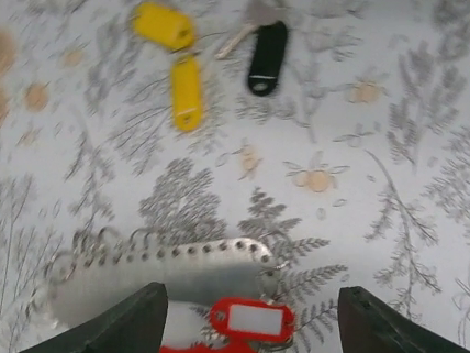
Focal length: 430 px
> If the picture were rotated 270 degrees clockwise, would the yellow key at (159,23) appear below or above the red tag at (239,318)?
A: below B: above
A
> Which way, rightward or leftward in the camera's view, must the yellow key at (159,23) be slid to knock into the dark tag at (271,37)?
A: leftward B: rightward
B
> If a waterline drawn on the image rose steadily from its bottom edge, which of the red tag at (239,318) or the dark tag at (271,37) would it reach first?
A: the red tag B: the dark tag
A
